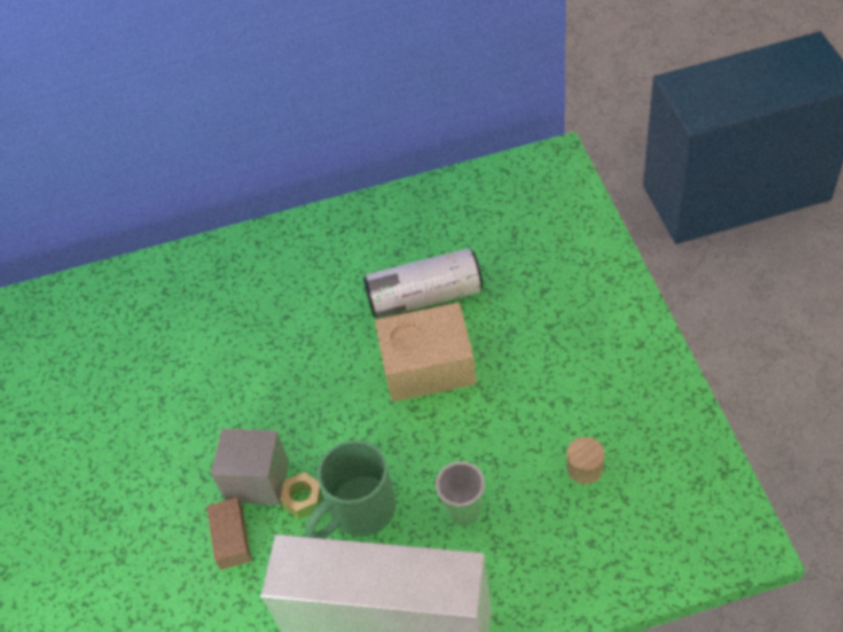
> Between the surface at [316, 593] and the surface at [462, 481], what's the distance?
22 cm
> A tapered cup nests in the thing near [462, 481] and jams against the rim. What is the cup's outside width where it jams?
4 cm
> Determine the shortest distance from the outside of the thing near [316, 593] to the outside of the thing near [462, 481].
8 cm
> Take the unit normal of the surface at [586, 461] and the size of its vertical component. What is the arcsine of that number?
88 deg
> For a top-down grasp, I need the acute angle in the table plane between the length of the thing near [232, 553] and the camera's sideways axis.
76 deg
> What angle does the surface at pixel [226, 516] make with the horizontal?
0 deg
